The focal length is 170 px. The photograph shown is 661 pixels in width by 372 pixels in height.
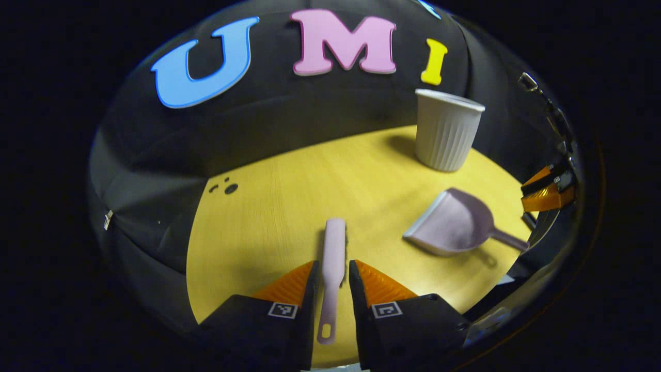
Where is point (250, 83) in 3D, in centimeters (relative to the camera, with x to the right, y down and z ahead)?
(-20.8, -31.4, 30.8)

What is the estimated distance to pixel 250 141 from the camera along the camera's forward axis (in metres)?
0.463

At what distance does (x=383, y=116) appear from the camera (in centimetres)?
56.2

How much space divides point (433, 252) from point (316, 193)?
0.304 meters

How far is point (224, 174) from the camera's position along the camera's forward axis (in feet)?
1.731

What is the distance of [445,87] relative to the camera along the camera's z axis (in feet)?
1.584

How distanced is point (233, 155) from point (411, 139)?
0.664 metres

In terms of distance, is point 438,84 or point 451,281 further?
point 438,84

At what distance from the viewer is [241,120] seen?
0.392m

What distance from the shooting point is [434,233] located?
26.3cm

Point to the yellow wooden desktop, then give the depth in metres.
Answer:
(289, 206), 0.387 metres

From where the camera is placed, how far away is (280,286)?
94 mm

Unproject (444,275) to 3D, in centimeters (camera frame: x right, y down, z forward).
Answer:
(19.8, 16.9, 19.7)

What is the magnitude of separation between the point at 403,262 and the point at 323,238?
0.159m

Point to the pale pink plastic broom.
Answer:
(332, 268)

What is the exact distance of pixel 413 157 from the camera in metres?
0.481

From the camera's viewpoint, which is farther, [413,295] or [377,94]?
[377,94]

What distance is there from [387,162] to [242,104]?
1.527 ft

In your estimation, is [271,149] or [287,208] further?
[271,149]
